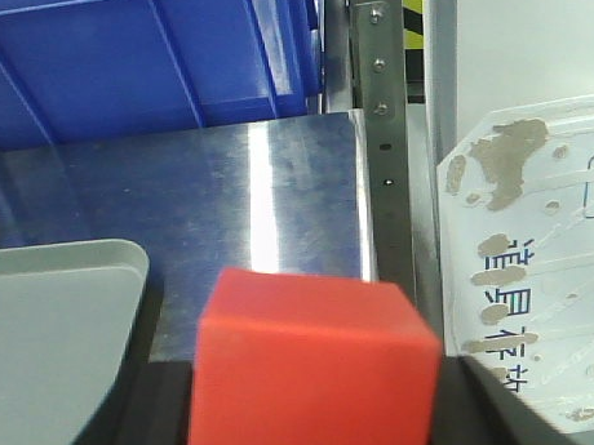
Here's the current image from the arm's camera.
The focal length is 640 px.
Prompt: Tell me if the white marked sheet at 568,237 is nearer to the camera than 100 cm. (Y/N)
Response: Y

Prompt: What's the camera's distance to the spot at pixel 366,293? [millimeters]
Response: Somewhere near 120 mm.

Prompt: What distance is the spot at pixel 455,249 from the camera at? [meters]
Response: The camera is 0.878 m from the spot at pixel 455,249.

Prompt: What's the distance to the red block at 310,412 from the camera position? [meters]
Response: That's 0.094 m.

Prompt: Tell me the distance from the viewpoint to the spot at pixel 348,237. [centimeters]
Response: Close to 40.9 cm.

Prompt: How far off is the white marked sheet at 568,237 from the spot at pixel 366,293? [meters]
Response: Roughly 0.827 m in a straight line.

